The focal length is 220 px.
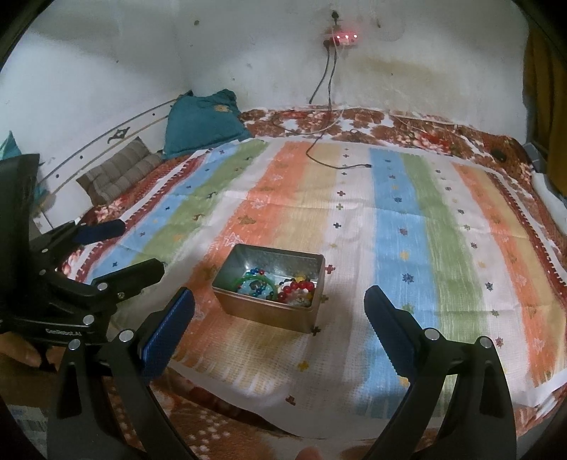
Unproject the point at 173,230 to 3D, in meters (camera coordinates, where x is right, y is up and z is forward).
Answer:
(-0.259, 0.003, 0.476)

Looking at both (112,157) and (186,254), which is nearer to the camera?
(186,254)

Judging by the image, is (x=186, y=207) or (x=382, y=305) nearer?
(x=382, y=305)

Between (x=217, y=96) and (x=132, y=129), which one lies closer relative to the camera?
(x=132, y=129)

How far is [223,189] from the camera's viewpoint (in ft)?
1.908

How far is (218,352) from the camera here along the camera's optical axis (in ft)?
0.831

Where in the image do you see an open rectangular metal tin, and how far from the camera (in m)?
(247, 310), 0.280 m

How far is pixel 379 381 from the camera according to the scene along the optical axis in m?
0.199

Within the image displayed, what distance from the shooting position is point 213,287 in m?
0.273

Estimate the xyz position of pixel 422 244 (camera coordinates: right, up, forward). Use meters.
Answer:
(0.276, -0.025, 0.364)

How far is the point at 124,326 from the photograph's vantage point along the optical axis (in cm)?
27.7

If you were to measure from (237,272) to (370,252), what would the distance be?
0.767 feet

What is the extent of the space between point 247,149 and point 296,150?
19.0 cm

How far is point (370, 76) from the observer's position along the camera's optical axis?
796 millimetres

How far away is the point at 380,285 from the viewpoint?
12.31 inches

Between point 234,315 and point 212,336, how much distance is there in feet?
0.158

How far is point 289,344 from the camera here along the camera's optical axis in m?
0.262

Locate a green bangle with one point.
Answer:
(256, 283)

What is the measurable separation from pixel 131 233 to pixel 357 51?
1179 mm
